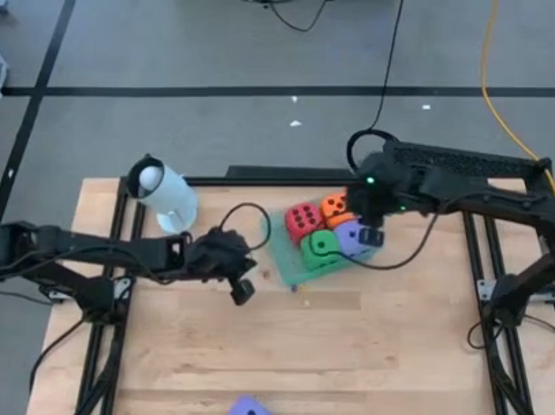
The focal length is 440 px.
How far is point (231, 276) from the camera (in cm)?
91.5
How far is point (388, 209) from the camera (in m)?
0.847
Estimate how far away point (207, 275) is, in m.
0.871
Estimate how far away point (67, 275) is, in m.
0.830
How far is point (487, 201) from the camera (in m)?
0.704
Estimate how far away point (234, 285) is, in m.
0.900
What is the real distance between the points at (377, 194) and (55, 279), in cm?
62.8
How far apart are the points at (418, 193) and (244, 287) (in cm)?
38.7
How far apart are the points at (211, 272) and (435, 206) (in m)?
0.445
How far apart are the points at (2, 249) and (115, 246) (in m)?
0.166
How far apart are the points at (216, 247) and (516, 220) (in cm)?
51.0
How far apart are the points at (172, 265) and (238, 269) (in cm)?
15.1
